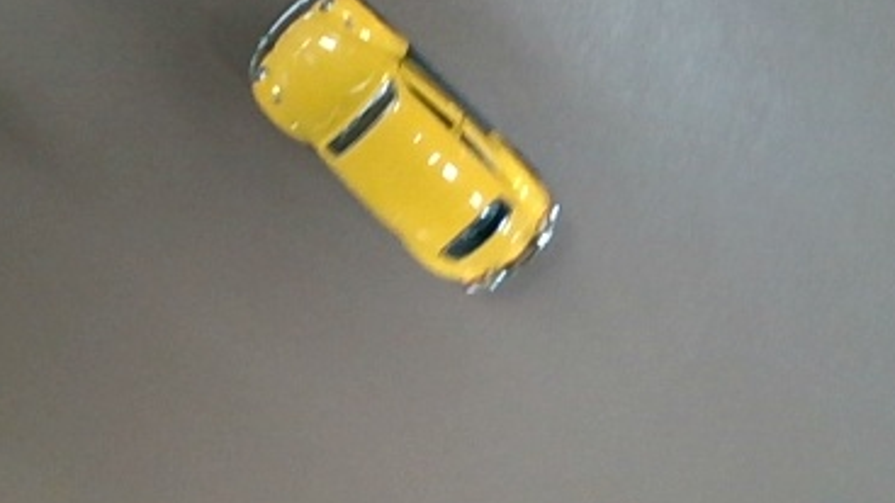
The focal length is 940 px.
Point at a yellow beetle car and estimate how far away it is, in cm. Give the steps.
Pixel: (404, 139)
Endpoints: (352, 193), (449, 91)
Size in pixels = √((449 − 352)² + (193 − 91)²) = 141 px
Actual size ≈ 4.5 cm
Distance = focal length × actual size ÷ size in pixels = 940 × 4.5 ÷ 141 = 30.0 cm
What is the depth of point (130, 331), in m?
0.342
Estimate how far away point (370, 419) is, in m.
0.341
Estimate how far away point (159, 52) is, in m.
0.317
